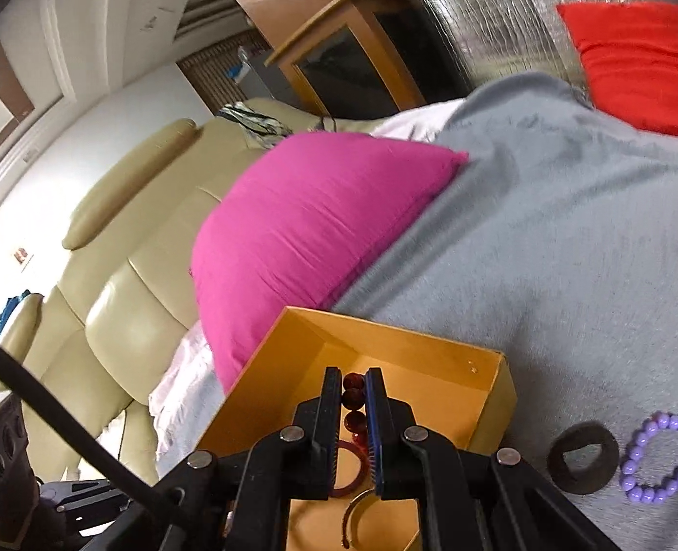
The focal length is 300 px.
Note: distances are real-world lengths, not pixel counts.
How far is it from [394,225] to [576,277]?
19.5cm

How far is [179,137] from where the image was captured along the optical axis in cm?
69.0

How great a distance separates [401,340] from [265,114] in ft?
2.85

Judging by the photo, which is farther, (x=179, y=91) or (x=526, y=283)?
(x=179, y=91)

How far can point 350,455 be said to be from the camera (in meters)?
0.19

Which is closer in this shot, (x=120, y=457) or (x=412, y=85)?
(x=120, y=457)

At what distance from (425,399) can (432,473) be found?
0.14 meters

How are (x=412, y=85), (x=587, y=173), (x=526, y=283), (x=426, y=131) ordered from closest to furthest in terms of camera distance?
(x=526, y=283)
(x=587, y=173)
(x=426, y=131)
(x=412, y=85)

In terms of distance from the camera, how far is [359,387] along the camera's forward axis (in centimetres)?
11.7

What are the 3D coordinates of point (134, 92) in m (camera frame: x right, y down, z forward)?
(-2.700, -2.474, 2.717)

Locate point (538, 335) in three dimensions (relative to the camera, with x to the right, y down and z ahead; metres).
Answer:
(0.147, 0.041, 0.183)

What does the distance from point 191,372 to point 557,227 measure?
55.0 centimetres

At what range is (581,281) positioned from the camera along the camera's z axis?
7.31 inches

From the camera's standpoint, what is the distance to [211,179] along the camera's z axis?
66.6 cm

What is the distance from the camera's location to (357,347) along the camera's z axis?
0.25 meters

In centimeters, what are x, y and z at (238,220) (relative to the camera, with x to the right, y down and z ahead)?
(-13.4, -7.5, 38.4)

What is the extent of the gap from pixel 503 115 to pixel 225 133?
727 mm

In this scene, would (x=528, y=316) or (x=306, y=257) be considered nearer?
(x=528, y=316)

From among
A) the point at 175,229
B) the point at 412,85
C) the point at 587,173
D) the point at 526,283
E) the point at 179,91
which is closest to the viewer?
the point at 526,283

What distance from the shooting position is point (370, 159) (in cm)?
34.0

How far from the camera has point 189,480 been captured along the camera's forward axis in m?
0.05

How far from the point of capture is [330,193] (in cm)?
33.0

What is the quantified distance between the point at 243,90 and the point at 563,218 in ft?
15.25
